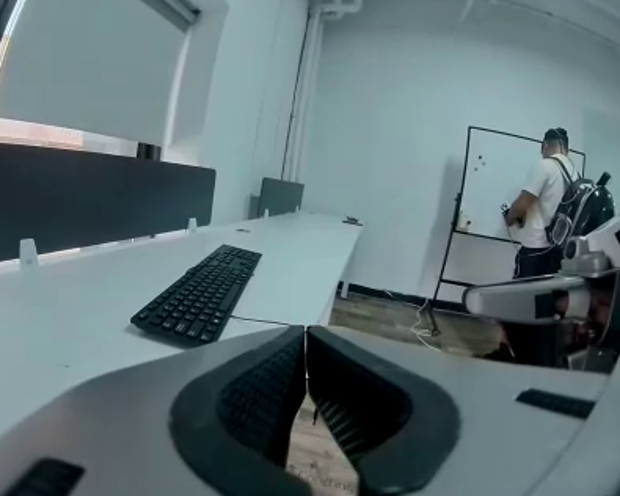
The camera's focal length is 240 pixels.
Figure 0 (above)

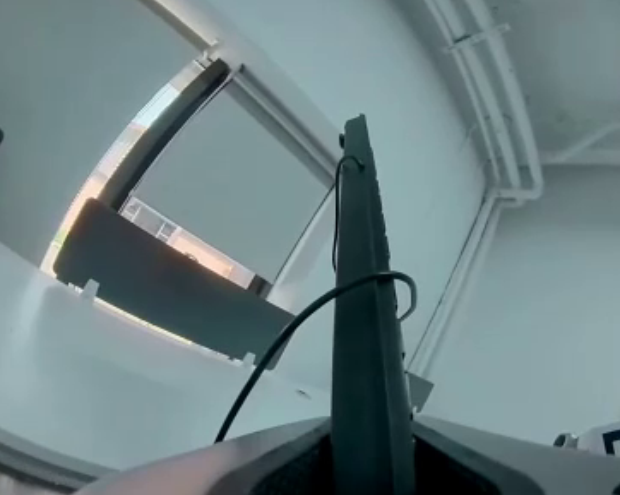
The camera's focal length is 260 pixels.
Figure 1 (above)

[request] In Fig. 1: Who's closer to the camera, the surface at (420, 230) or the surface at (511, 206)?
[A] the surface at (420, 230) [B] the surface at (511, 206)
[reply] A
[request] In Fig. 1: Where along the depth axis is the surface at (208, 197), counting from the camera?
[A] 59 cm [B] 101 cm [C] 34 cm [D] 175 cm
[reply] B
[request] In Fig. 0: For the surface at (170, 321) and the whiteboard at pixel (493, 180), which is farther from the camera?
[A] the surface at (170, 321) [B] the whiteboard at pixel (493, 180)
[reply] B
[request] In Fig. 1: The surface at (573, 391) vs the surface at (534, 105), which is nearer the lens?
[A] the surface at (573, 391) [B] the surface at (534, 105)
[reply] A
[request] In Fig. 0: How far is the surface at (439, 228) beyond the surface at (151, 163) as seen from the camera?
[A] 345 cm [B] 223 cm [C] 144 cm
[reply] C
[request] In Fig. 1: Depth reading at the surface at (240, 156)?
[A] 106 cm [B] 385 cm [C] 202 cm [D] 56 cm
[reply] A
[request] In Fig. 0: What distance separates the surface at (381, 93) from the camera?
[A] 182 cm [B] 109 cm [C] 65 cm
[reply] A
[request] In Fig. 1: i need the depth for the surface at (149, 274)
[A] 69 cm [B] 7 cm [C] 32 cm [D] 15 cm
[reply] A
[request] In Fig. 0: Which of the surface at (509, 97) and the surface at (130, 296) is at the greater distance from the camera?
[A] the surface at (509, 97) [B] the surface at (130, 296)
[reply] A
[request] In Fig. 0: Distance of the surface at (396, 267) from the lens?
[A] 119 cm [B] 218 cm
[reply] B
